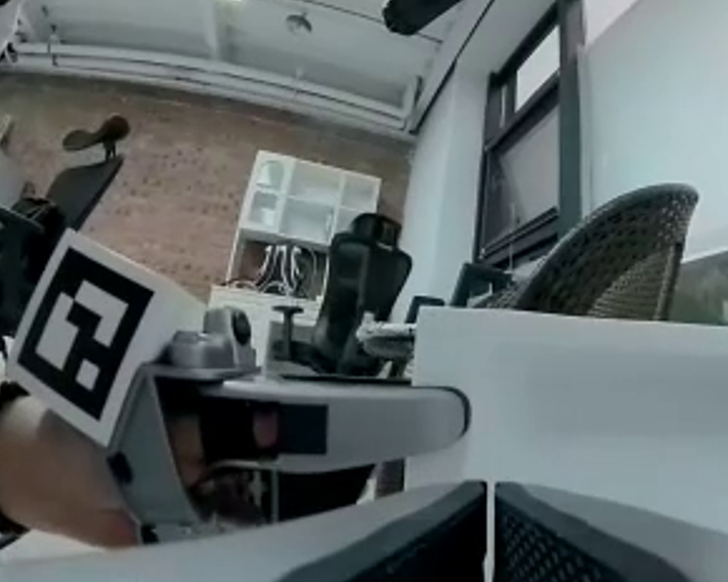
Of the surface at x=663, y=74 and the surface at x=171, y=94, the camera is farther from the surface at x=171, y=94.
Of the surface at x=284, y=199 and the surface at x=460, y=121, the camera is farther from the surface at x=284, y=199.
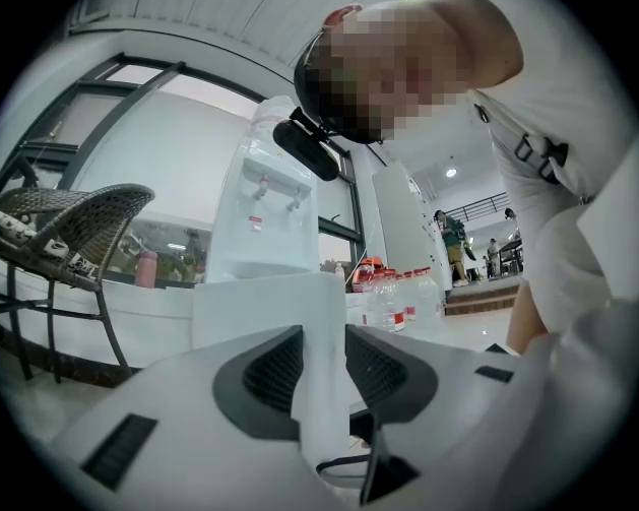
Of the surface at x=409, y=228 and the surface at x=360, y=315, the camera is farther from the surface at x=409, y=228.
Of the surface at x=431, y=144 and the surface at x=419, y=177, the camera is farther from the surface at x=419, y=177.
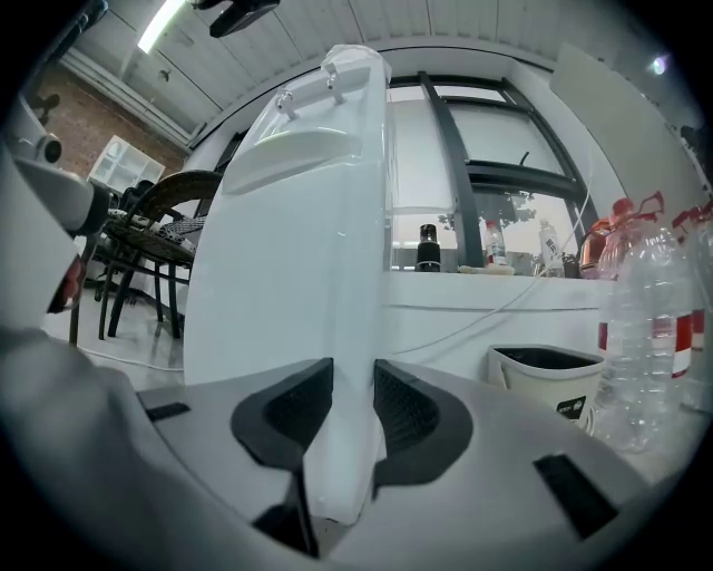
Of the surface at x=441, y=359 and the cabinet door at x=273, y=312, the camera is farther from the surface at x=441, y=359.
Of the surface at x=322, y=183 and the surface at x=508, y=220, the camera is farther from the surface at x=508, y=220.
